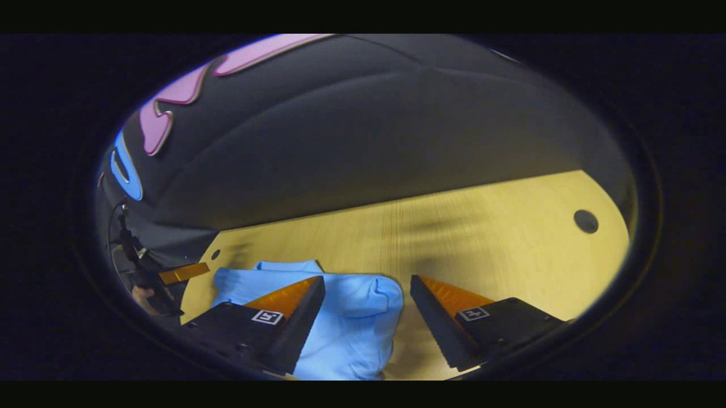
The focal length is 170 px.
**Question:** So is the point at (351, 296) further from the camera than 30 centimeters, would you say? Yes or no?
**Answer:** No.

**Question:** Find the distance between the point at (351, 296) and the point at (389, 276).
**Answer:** My estimate is 5.6 centimeters.

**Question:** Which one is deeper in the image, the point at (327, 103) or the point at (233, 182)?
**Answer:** The point at (233, 182) is further away.

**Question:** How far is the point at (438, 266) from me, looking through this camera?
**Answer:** It's about 18.2 centimeters away.

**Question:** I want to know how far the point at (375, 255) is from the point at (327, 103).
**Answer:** Approximately 22.2 centimeters.

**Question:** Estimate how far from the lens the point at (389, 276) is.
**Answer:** The depth is 19.9 centimeters.

